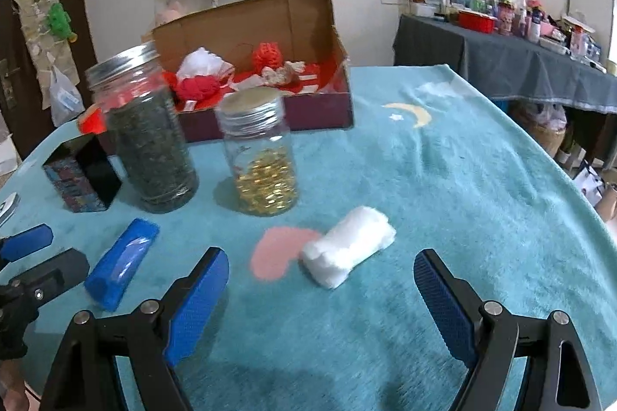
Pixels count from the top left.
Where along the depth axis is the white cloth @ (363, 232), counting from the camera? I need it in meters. 0.138
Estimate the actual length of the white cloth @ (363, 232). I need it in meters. 0.051
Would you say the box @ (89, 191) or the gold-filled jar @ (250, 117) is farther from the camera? box
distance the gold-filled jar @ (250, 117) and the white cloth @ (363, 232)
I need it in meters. 0.086
